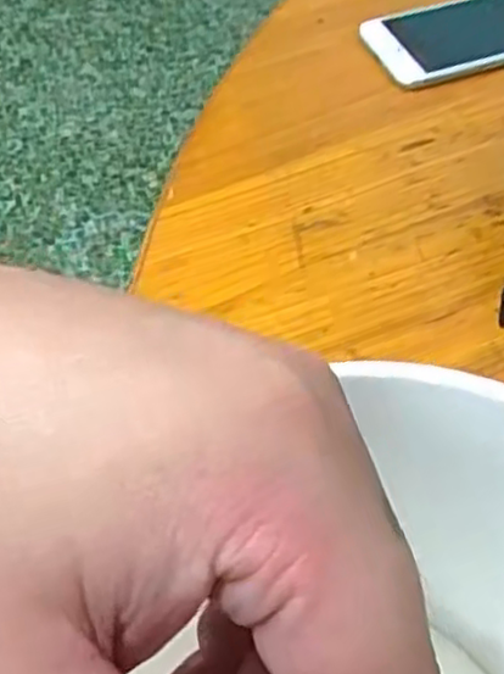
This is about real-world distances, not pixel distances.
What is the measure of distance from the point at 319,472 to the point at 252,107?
0.396 meters

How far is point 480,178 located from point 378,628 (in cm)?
37.1

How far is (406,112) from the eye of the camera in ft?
1.570

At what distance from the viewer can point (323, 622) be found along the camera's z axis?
0.363 ft

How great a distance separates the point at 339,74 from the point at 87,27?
4.707 feet

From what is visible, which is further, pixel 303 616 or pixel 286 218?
pixel 286 218

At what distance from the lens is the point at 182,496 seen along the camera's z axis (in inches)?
4.27

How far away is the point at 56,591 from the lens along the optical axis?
0.361ft

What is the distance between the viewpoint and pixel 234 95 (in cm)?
48.6

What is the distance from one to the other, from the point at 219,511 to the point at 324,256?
0.312 meters

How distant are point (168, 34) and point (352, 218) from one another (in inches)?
58.85

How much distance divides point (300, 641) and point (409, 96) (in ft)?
1.386

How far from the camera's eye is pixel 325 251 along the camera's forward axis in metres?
0.414

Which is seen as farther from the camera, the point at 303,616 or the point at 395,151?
the point at 395,151

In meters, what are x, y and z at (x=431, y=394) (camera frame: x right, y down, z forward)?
(0.046, 0.015, 0.210)

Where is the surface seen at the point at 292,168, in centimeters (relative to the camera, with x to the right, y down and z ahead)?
(2.2, -8.9, 44.6)

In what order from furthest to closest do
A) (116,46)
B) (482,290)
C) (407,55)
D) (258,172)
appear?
1. (116,46)
2. (407,55)
3. (258,172)
4. (482,290)

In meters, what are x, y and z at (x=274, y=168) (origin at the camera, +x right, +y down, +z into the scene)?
(0.012, -0.089, 0.446)

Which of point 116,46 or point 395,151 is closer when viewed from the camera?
point 395,151

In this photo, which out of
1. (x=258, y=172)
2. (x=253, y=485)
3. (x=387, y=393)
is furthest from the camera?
(x=258, y=172)

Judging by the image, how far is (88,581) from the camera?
11.0cm

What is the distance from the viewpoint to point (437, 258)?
413 millimetres

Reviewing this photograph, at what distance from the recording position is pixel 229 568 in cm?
10.9
